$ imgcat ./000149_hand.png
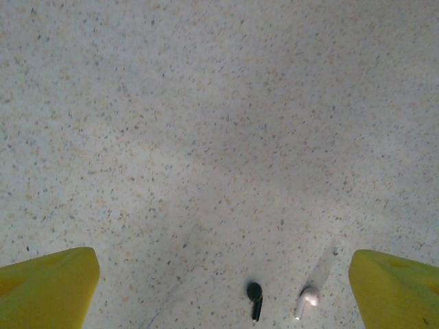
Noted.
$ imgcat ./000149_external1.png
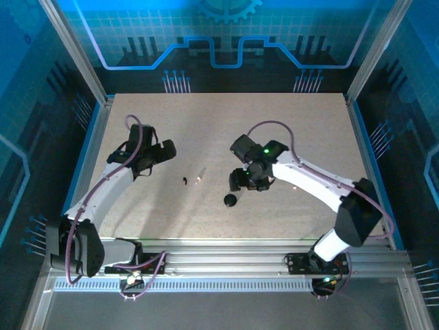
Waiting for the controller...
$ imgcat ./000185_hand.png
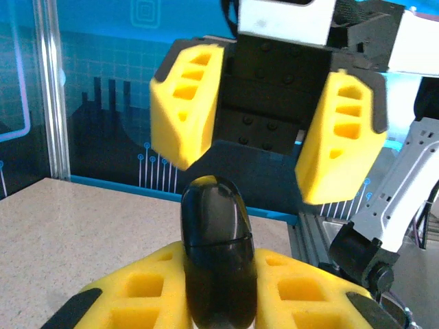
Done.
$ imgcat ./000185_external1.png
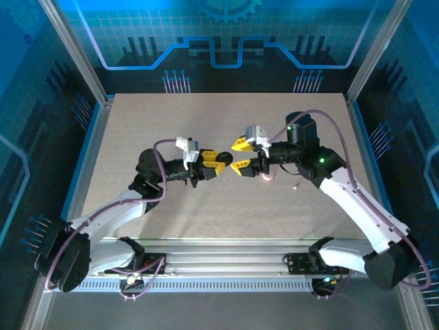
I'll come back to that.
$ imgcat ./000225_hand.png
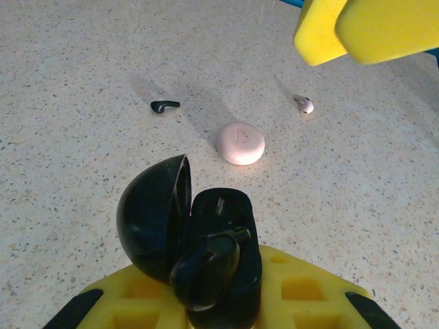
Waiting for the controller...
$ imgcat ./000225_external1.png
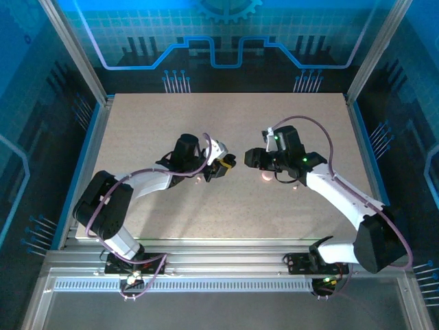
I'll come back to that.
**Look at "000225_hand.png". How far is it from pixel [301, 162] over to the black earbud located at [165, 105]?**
16.0 centimetres.

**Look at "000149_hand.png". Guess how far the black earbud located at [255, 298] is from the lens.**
23.2 centimetres.

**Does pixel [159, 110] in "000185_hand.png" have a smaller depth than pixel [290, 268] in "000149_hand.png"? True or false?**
True.

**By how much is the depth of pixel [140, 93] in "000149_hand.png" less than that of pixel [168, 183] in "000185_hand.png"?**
54.6 centimetres.

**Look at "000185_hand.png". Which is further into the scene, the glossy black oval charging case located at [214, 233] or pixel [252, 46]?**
Pixel [252, 46].

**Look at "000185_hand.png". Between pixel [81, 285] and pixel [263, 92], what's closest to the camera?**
Pixel [263, 92].

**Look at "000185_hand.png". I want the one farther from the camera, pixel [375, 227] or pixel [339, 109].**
Pixel [375, 227].

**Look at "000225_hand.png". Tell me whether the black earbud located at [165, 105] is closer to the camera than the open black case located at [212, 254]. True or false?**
False.

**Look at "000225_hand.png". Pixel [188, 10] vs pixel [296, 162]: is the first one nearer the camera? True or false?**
False.

